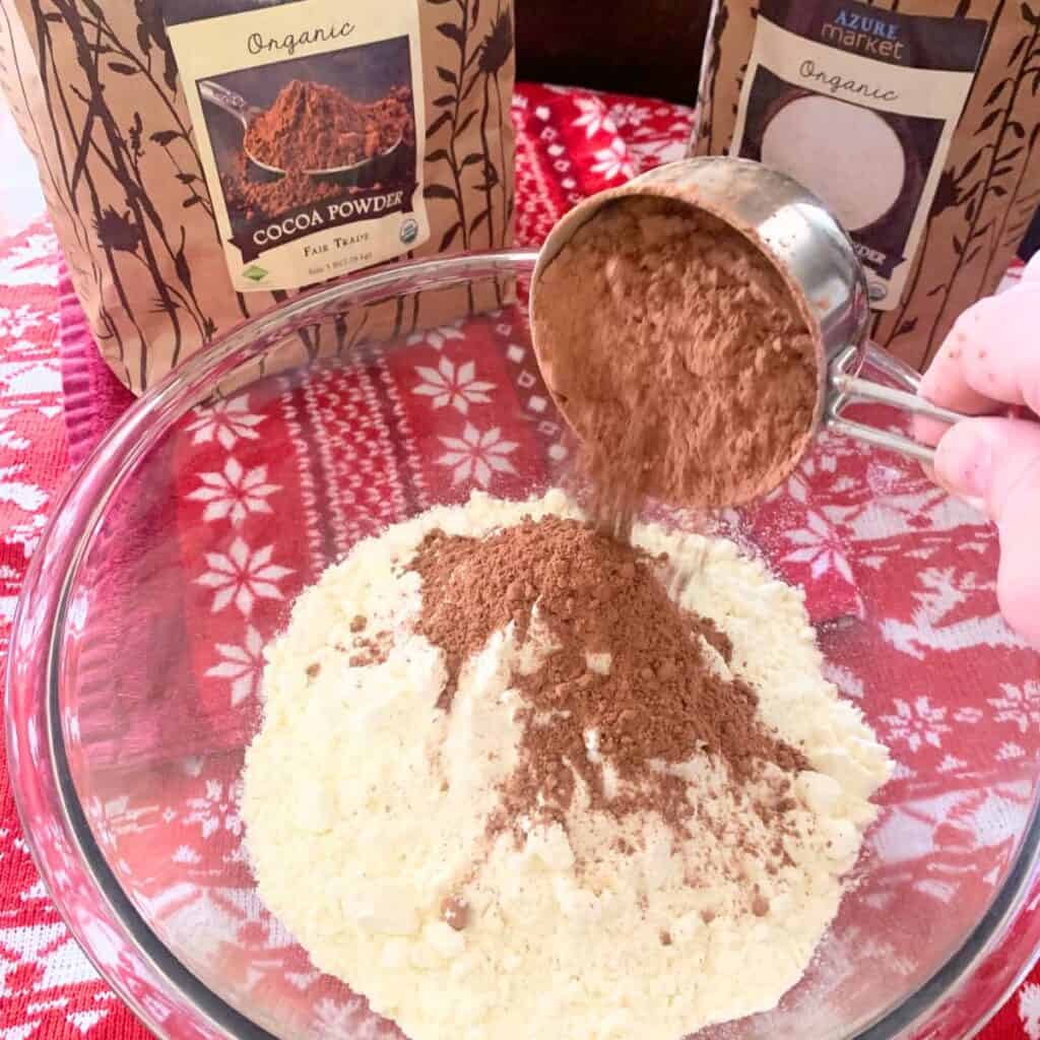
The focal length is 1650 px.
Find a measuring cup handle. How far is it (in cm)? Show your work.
Position in the image: (881, 392)
Opposite edges: (834, 367), (934, 452)
Apparent size = sqrt((934 - 834)^2 + (452 - 367)^2) = 131 px
Actual size ≈ 3.1 cm
Distance from the camera = focal length * actual size / apparent size = 1650 * 3.1 / 131 = 39.0 cm
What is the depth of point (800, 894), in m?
0.427
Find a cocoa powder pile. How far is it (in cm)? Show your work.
Position in the image: (575, 685)
Opposite edges: (435, 531), (778, 813)
Apparent size = sqrt((778 - 435)^2 + (813 - 531)^2) = 444 px
Actual size ≈ 11.7 cm
Distance from the camera = focal length * actual size / apparent size = 1650 * 11.7 / 444 = 43.5 cm
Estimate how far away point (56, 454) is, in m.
0.523
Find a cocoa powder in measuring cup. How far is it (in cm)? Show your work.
Position in the image: (675, 358)
Opposite edges: (606, 205), (740, 502)
Apparent size = sqrt((740 - 606)^2 + (502 - 205)^2) = 326 px
Actual size ≈ 8.2 cm
Distance from the camera = focal length * actual size / apparent size = 1650 * 8.2 / 326 = 41.5 cm
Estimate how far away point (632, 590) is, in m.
0.444
